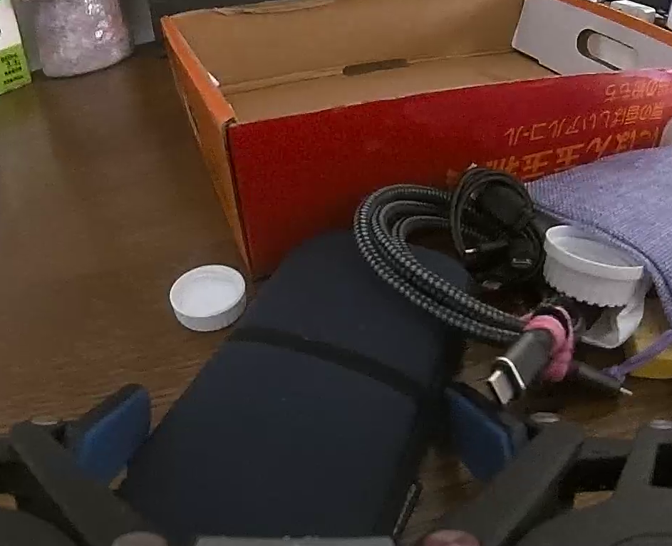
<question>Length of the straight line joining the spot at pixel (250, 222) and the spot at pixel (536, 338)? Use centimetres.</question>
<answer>Estimated: 11.5 cm.</answer>
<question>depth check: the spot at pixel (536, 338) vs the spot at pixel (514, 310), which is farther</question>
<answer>I think the spot at pixel (514, 310).</answer>
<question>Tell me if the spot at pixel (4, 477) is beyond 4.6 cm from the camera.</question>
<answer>Yes.</answer>
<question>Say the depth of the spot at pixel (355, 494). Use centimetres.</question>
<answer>Looks like 12.3 cm.</answer>
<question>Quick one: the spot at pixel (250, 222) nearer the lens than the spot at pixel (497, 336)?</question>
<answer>No.</answer>
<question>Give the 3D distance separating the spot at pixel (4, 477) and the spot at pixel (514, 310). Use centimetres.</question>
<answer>That's roughly 17.6 cm.</answer>
